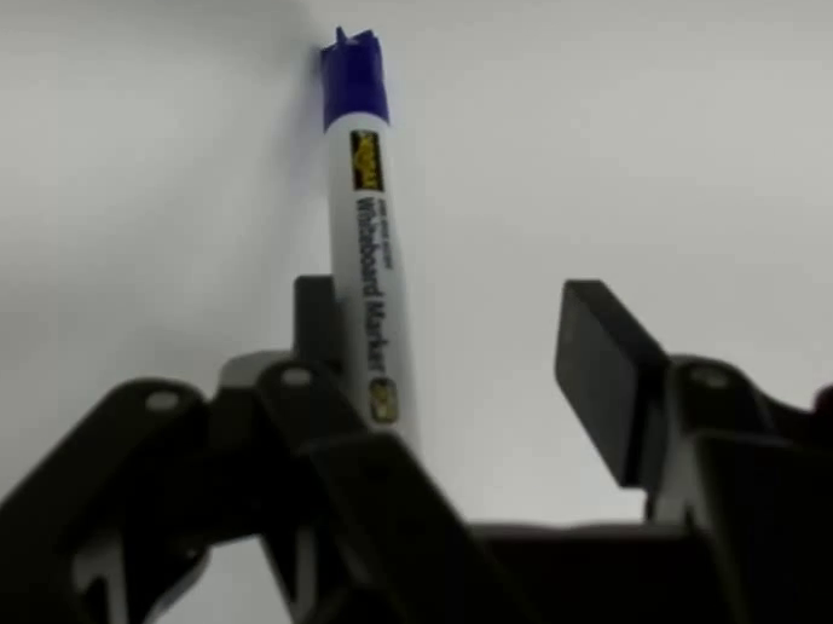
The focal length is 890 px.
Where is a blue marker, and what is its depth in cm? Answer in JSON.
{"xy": [363, 223], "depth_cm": 18.2}
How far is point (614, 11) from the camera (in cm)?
27.7
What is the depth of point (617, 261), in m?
0.262
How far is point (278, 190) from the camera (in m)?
0.222
